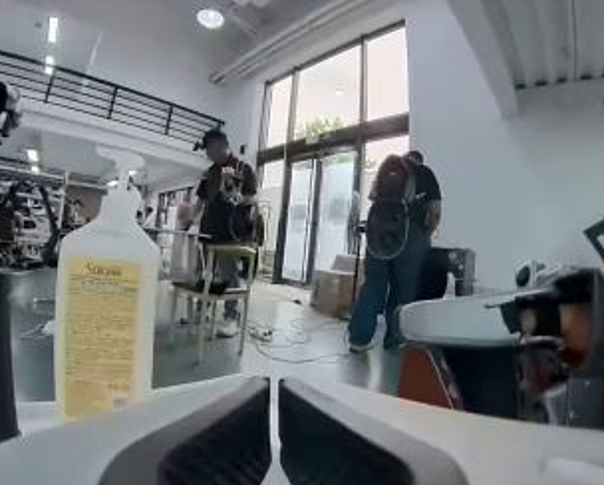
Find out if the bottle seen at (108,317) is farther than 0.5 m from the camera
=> No
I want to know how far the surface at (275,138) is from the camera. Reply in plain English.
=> The depth of the surface at (275,138) is 6.09 m.
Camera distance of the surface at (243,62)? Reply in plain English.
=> From the viewpoint of this photo, the surface at (243,62) is 5.78 m away.
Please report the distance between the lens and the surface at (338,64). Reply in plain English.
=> The surface at (338,64) appears at a camera distance of 5.05 m.
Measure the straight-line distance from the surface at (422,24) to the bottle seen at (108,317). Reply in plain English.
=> The Euclidean distance from the surface at (422,24) to the bottle seen at (108,317) measures 5.09 m.
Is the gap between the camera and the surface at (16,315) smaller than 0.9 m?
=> No
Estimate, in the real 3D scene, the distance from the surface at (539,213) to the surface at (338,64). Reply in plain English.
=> The distance of the surface at (539,213) from the surface at (338,64) is about 4.17 m.
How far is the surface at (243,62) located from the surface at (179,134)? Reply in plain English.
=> The Euclidean distance from the surface at (243,62) to the surface at (179,134) measures 2.12 m.
